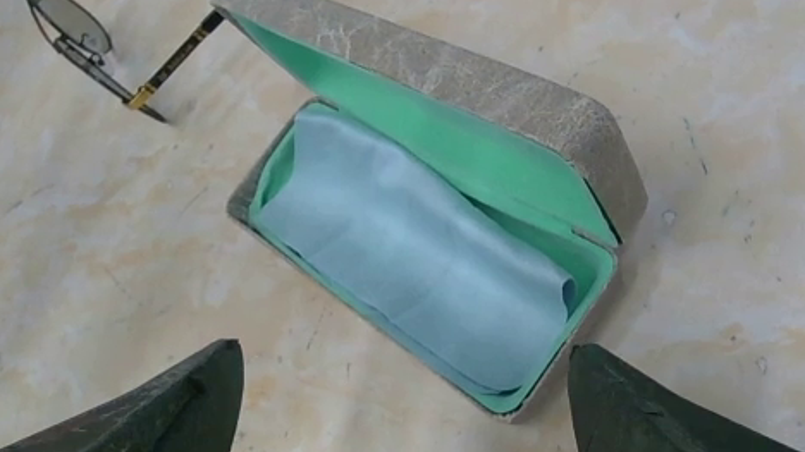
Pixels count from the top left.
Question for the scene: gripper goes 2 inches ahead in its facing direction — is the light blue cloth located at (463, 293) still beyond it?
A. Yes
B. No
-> A
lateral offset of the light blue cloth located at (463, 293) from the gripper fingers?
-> 0.7 inches to the right
